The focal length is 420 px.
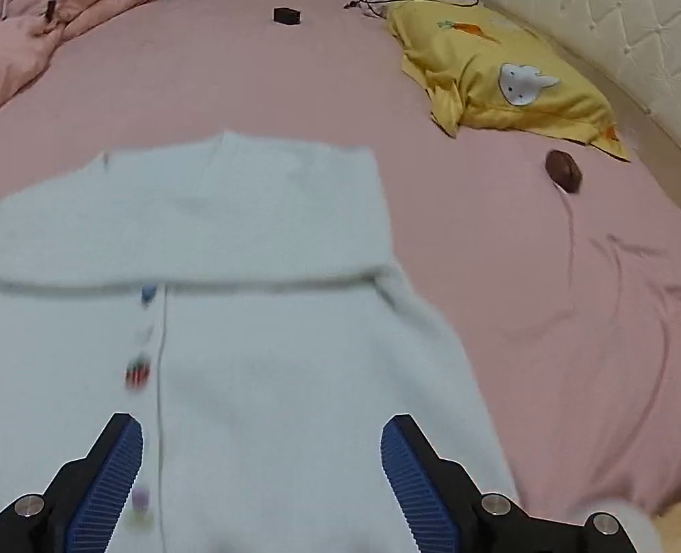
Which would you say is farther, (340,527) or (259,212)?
(259,212)

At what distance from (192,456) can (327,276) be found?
18.2 centimetres

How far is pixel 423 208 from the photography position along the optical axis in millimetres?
457

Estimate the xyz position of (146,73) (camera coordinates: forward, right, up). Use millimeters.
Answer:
(657, -345, 398)

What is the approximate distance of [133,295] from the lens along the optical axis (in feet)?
1.050

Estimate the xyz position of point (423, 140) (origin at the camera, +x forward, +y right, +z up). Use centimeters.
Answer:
(56.6, 12.4, 19.4)

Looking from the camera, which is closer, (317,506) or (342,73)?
(317,506)

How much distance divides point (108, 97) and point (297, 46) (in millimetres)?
406

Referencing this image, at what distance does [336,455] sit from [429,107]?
0.579 m

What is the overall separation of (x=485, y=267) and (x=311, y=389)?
0.740 ft

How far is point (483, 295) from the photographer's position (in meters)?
0.378

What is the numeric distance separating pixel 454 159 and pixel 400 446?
19.82 inches

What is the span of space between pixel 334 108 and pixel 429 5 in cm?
50.7

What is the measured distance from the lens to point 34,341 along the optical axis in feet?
0.897

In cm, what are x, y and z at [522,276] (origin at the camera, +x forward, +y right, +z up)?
(40.2, 19.1, 0.3)

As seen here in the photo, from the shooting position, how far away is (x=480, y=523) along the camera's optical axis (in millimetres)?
71

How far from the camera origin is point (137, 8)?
1.033 m

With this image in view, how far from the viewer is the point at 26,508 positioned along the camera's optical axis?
56 millimetres

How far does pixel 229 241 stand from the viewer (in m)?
0.366

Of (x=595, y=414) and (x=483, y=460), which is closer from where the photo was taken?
(x=483, y=460)

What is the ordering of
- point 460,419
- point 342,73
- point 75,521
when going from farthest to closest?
point 342,73 → point 460,419 → point 75,521

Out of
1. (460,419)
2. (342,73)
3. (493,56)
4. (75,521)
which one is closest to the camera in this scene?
(75,521)

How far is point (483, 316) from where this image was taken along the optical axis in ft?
1.185
